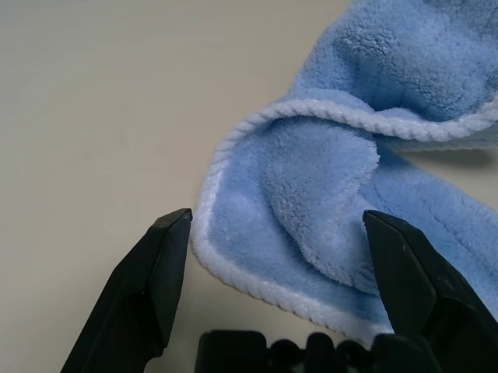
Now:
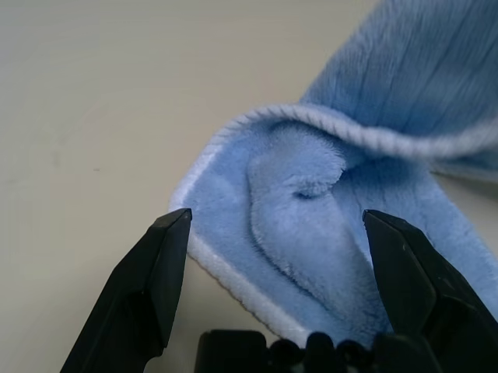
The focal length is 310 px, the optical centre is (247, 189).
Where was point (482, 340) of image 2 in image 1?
on the gripper
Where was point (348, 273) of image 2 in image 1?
hidden
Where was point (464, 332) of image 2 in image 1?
on the gripper
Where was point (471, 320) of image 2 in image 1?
on the gripper
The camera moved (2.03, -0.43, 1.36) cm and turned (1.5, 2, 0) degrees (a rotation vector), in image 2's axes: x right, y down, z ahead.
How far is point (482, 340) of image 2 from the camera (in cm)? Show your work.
Match in image 1: it moves with the camera, so can't triangulate
Estimated depth: about 6.5 cm
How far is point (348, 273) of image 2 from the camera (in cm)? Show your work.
Match in image 1: hidden, so can't triangulate
Estimated depth: about 11.8 cm
